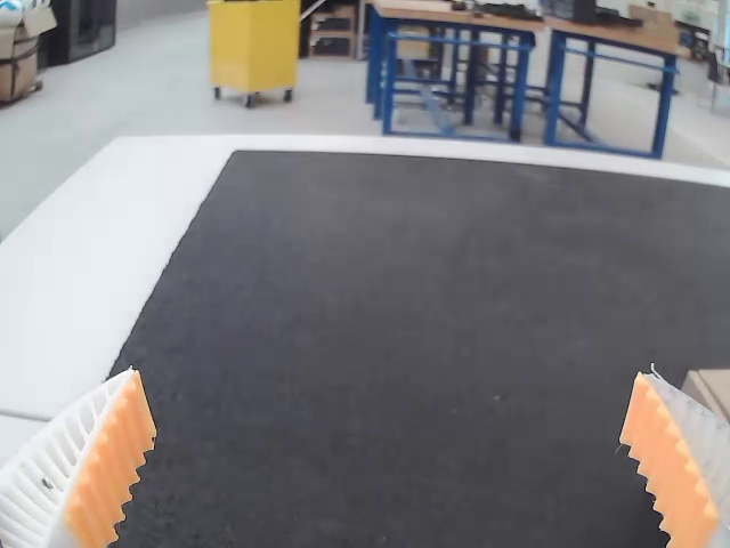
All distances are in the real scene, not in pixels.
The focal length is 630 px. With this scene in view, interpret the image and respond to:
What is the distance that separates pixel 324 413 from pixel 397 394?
5.6 centimetres

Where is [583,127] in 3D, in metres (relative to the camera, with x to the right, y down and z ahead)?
(1.256, -1.044, 3.886)

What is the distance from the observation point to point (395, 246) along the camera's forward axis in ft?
2.185

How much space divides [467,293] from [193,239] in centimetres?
29.6

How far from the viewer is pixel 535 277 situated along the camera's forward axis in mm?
625

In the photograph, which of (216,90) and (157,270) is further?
(216,90)

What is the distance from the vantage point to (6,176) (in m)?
3.124

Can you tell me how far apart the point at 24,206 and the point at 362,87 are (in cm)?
339.8

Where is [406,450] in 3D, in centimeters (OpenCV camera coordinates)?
(0.8, 10.5, 39.1)

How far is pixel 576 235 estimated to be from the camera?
2.406 ft

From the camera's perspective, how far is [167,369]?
0.443m

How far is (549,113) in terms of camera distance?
10.968 ft

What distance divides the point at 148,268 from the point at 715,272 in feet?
2.124

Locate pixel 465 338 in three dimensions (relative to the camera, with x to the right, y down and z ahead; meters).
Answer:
(0.059, 0.044, 0.515)

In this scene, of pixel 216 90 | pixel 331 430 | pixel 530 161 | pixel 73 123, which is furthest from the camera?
pixel 216 90

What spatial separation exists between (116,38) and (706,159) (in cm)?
743.5

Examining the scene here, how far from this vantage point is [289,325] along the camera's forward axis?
51.2 cm

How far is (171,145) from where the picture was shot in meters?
0.999

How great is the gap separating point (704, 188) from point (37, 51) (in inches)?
252.82

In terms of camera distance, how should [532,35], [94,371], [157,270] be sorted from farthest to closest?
[532,35] → [157,270] → [94,371]

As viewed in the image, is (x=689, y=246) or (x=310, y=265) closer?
(x=310, y=265)

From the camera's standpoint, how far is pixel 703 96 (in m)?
6.778

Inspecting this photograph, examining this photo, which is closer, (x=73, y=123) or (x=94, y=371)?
(x=94, y=371)
